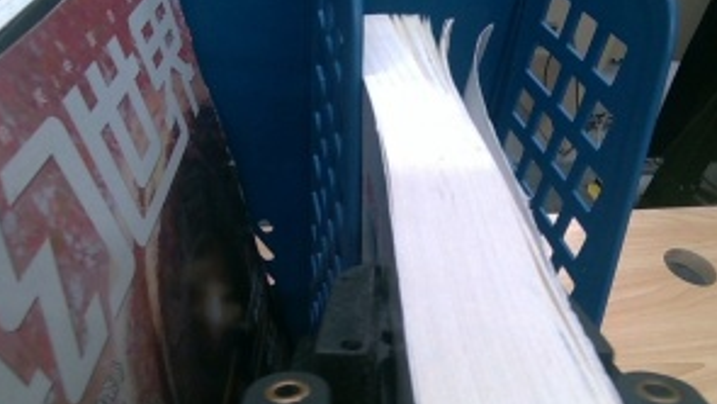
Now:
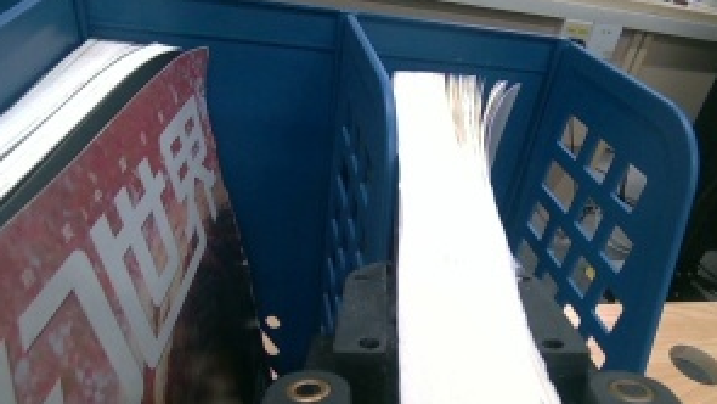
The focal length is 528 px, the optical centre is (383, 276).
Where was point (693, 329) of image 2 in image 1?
[690, 233]
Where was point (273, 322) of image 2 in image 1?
[265, 226]
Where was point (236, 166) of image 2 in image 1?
[215, 61]
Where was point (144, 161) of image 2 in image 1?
[114, 40]
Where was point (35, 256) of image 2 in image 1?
[8, 115]
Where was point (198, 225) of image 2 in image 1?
[178, 116]
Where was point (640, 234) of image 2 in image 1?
[620, 106]
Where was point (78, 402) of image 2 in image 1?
[70, 263]
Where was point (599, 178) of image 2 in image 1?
[581, 54]
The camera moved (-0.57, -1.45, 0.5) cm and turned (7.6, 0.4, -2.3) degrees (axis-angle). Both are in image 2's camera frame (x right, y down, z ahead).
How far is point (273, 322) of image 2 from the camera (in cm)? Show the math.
Match in image 1: (265, 226)
Lens distortion: small
With the camera's turn undone = (265, 226) rotated by (-7.6, -0.4, 2.3) degrees = (262, 291)
Parallax in y = 291 - 322 = -31 px
Pixels from centre = 291 - 276 = 15 px
Depth = (focal length * move down - pixels from centre * move ahead) / parallax = (528 * (-1.45) - 15 * 0.5) / (-31) = (-765.6 - 7.5) / (-31) = -773.1 / (-31) = 24.9 cm
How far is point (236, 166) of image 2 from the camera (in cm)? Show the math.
Match in image 1: (215, 61)
Lens distortion: small
With the camera's turn undone = (215, 61) rotated by (-7.6, -0.4, 2.3) degrees = (225, 132)
Parallax in y = 132 - 166 = -34 px
Pixels from centre = 132 - 276 = -144 px
Depth = (focal length * move down - pixels from centre * move ahead) / parallax = (528 * (-1.45) - (-144) * 0.5) / (-34) = (-765.6 - (-72)) / (-34) = -693.6 / (-34) = 20.4 cm
